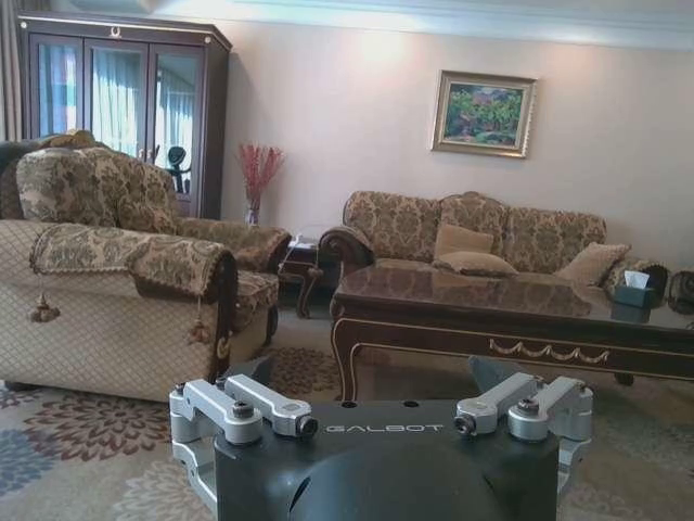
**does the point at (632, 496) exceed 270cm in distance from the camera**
no

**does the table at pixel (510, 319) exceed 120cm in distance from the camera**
yes

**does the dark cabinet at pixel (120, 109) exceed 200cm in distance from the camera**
yes

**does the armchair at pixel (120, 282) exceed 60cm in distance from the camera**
yes

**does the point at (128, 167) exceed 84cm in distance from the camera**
yes

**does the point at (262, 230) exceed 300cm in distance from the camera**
no

